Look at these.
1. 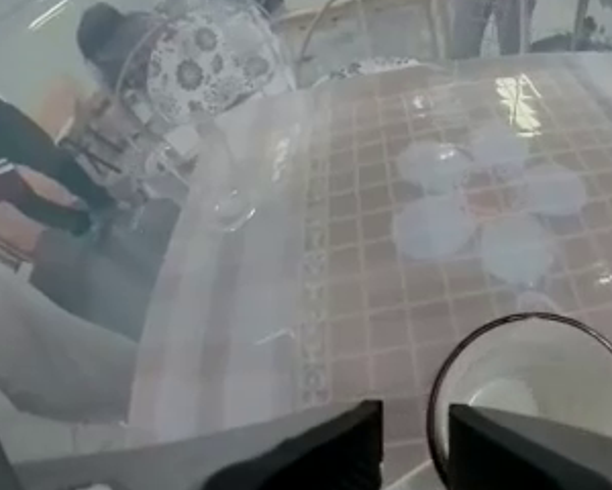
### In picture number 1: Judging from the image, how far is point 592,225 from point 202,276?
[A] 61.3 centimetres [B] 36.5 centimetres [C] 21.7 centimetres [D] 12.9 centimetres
B

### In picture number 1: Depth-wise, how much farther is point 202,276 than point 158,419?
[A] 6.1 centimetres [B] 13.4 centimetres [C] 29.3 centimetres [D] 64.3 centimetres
A

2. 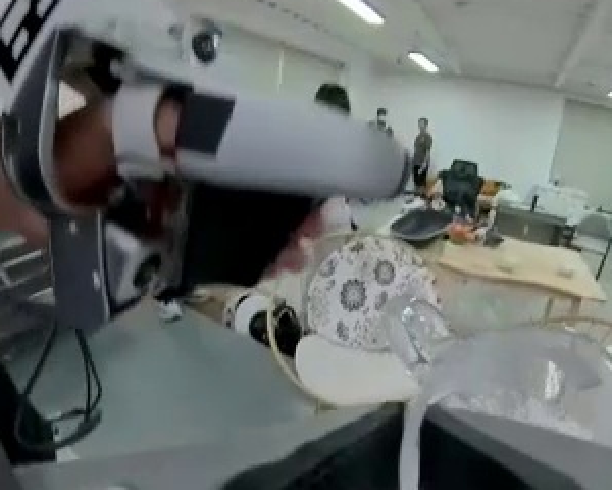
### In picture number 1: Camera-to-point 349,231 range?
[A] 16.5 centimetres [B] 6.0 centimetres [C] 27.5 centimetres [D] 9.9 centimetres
C

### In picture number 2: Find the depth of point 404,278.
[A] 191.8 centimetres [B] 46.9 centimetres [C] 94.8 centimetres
C

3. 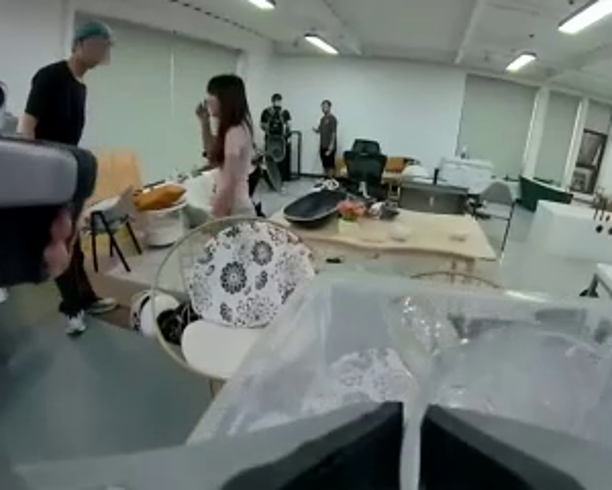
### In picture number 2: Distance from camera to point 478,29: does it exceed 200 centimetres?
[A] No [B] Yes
B

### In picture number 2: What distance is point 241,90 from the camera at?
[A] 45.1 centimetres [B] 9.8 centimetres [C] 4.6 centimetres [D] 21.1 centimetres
B

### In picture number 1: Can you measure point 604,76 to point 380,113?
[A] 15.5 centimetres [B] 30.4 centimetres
B

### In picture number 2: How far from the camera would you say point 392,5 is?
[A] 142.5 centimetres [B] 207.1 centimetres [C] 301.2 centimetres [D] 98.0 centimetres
C

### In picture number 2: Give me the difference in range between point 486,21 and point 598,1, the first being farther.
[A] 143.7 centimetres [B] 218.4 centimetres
A

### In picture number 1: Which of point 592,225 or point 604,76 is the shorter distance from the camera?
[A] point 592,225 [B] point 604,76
A

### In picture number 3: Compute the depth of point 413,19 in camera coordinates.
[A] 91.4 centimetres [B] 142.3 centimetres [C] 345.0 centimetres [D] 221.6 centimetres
C

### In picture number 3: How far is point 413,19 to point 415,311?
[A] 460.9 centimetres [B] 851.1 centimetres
A

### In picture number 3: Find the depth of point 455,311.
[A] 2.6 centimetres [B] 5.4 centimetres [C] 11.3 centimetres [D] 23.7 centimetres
D

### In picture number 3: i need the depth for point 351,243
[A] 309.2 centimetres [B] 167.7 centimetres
B

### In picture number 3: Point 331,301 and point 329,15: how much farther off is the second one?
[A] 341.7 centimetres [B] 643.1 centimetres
A

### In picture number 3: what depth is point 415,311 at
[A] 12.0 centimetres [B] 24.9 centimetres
B

